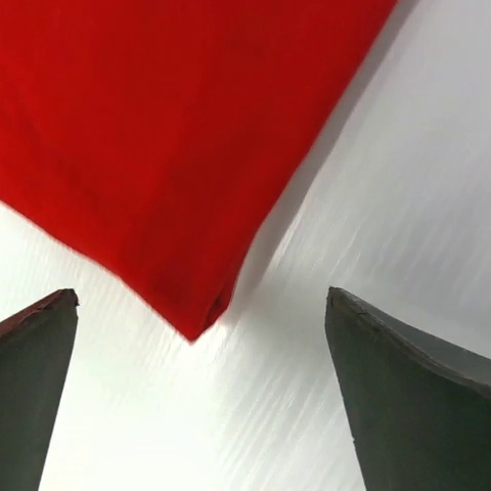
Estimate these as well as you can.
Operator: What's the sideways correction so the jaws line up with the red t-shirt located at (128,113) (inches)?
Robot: left 1.2 inches
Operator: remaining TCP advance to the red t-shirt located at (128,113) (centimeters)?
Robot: approximately 8.3 centimeters
